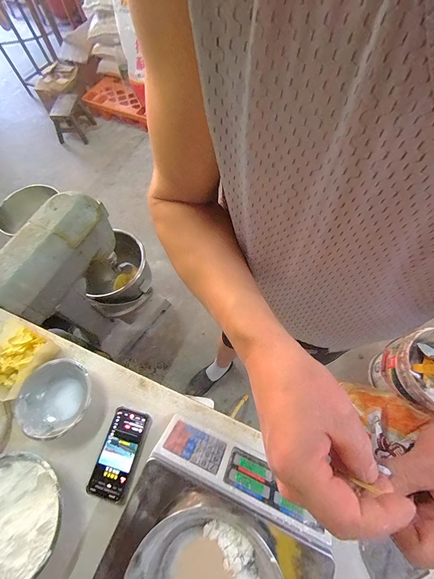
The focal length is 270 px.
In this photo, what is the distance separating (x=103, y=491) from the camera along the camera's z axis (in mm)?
553

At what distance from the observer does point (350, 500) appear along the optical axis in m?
0.167

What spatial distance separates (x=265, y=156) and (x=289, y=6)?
0.076m

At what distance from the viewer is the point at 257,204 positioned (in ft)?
0.768

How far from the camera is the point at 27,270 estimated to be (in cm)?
80.0

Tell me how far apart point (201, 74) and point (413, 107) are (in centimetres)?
12.5

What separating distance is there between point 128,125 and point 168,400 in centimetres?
258.1

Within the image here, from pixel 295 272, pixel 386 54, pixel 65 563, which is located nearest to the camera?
pixel 386 54

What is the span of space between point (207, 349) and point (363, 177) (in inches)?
60.08

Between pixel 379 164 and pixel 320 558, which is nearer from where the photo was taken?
pixel 379 164

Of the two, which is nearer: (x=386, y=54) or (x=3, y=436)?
(x=386, y=54)

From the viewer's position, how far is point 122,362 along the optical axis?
1.400m

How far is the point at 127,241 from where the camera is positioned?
1556 mm

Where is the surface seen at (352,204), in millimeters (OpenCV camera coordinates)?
(98, -62, 198)

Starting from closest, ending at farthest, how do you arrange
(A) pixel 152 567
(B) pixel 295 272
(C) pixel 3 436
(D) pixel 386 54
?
(D) pixel 386 54, (B) pixel 295 272, (A) pixel 152 567, (C) pixel 3 436

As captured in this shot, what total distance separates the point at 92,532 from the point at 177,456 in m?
0.237

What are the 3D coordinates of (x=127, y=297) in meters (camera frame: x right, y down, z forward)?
(-0.411, 0.038, 1.244)

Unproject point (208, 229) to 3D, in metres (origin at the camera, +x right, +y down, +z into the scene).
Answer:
(-0.009, -0.065, 0.294)

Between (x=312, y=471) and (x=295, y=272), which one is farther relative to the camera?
(x=295, y=272)

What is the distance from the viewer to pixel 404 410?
0.285 meters

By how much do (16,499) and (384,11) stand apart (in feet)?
2.703

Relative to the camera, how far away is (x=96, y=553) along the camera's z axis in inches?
20.34

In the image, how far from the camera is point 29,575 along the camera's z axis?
1.540ft
